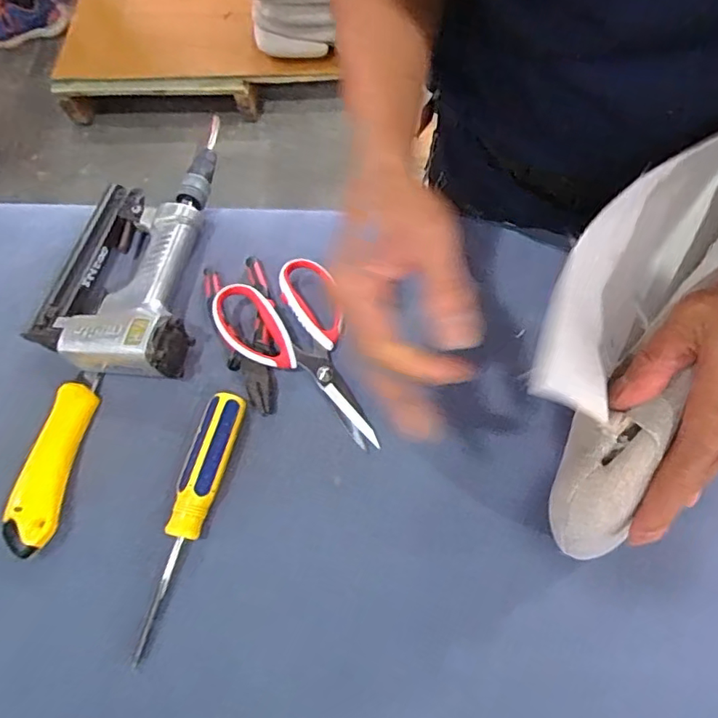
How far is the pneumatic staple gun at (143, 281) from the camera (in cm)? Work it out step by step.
Edges: (205, 146), (171, 378)
Actual span parallel to the image plane: about 21.6 cm
Span in the image = sqrt((205 - 171)^2 + (378 - 146)^2) = 234 px
Focal length: about 540 px
Distance from the camera = focal length * actual span / span in the image = 540 * 21.6 / 234 = 49.8 cm
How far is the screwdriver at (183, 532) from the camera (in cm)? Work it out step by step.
Edges: (236, 394), (133, 666)
Actual span parallel to the image plane: about 22.1 cm
Span in the image = sqrt((236 - 133)^2 + (666 - 394)^2) = 291 px
Distance from the camera = focal length * actual span / span in the image = 540 * 22.1 / 291 = 41.0 cm
